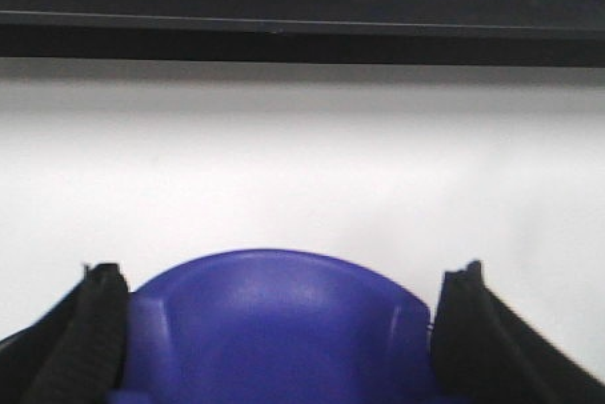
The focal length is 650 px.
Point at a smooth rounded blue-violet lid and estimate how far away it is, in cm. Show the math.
Location: (276, 360)
Edge pixels: (125, 361), (428, 361)
Apparent size = 428 - 125 = 303 px
True size ~ 5.1 cm
Distance = focal length * true size / apparent size = 650 * 5.1 / 303 = 10.9 cm
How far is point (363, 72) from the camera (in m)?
0.42
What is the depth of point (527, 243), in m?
0.48
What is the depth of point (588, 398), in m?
0.08
